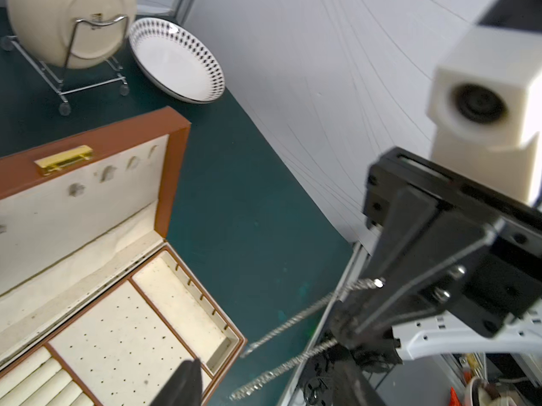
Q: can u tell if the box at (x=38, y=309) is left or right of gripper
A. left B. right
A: A. left
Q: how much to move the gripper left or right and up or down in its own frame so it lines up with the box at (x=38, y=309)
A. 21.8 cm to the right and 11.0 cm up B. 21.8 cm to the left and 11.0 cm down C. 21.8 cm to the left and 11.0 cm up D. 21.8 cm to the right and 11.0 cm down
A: B. 21.8 cm to the left and 11.0 cm down
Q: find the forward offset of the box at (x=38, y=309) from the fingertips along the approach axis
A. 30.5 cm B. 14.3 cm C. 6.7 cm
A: B. 14.3 cm
